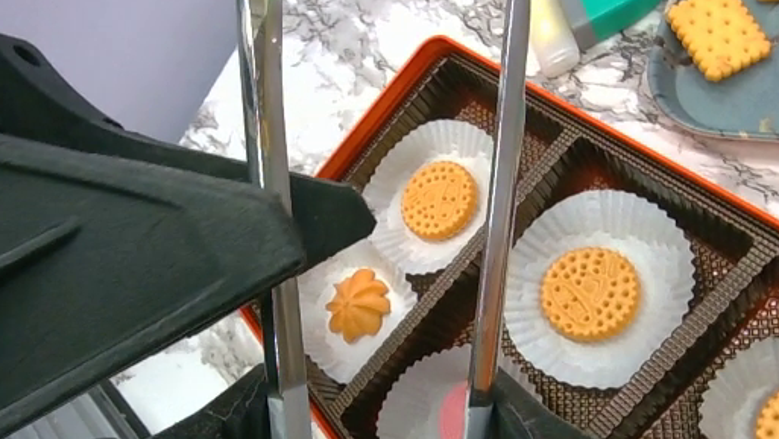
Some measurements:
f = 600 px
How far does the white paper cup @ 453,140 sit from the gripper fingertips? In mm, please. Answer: 245 mm
